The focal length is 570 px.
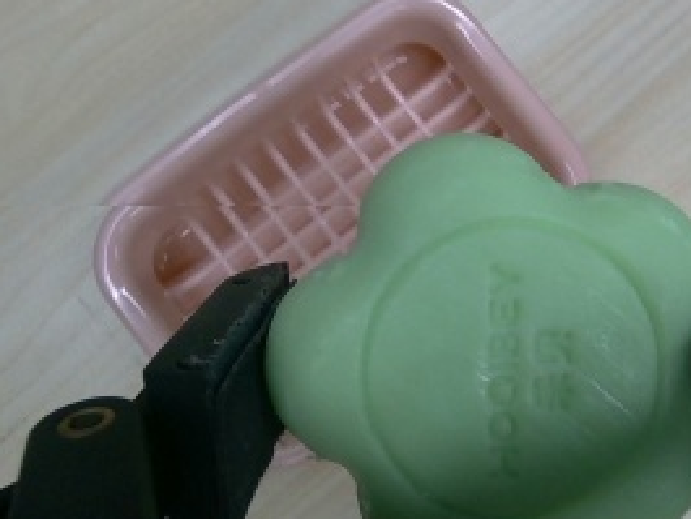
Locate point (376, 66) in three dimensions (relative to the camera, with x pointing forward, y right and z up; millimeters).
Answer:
(169, 10, 58)

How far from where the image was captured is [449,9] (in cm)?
15.3

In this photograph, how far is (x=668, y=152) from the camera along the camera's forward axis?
174 mm

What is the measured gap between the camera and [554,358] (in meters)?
0.07

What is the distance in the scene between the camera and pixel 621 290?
67 millimetres

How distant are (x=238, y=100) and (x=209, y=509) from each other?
0.371 feet

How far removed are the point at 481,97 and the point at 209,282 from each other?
0.09 meters

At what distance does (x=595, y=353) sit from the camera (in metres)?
0.07

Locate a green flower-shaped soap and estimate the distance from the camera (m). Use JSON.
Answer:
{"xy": [499, 355], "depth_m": 0.068}

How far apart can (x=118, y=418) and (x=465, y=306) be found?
4.3 centimetres

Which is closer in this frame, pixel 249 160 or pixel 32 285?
pixel 249 160

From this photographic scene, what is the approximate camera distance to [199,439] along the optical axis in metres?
0.07

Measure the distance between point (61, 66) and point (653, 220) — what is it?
0.19 metres

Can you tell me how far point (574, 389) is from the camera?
6.7cm

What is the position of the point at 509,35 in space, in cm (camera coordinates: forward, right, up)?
(18.1, 5.4, 7.4)

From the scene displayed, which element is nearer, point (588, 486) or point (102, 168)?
point (588, 486)

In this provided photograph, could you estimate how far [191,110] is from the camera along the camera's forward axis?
0.19m

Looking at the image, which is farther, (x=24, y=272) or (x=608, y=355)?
(x=24, y=272)

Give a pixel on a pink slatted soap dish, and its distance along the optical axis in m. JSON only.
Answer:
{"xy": [251, 199], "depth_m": 0.169}
